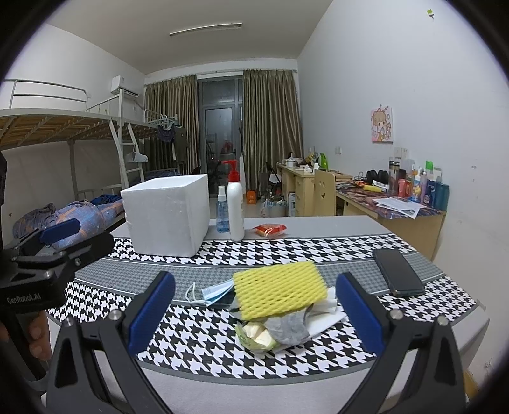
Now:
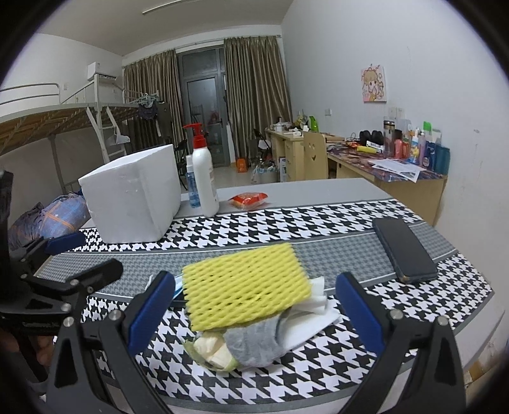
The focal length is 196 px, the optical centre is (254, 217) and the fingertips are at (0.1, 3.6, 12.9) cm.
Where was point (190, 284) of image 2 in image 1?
[240, 285]
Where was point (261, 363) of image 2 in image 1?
[293, 342]
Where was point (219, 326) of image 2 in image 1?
[263, 315]
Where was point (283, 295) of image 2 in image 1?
[308, 294]
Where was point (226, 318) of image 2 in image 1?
[269, 309]
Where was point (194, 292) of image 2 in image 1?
[244, 290]
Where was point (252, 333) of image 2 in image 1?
[286, 321]
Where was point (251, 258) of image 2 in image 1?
[286, 269]
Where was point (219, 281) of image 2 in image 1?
[263, 283]
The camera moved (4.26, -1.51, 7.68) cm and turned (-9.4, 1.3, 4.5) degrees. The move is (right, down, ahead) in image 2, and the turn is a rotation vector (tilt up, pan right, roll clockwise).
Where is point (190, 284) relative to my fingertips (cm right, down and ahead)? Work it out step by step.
Same point in image 1: (240, 285)
Lens distortion: too large to triangulate
Depth by eye: about 16.8 cm
Right of the camera: about -6.0 cm
Down from the camera: about 6.2 cm
Offset = (right, down, depth) - fingertips = (-6.0, 6.2, 16.8) - (0.1, 3.6, 12.9) = (-6.1, 2.6, 3.9) cm
Would the fingertips close on that exact spot? no
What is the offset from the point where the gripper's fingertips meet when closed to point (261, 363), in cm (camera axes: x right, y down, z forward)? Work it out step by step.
Same point in image 1: (293, 342)
Lens distortion: too large to triangulate
Depth by eye: about 12.6 cm
Right of the camera: about 0.6 cm
Down from the camera: about 11.9 cm
Offset = (right, down, depth) - fingertips = (0.6, 11.9, 12.6) - (0.1, 3.6, 12.9) = (0.5, 8.3, -0.3) cm
Would the fingertips close on that exact spot? no
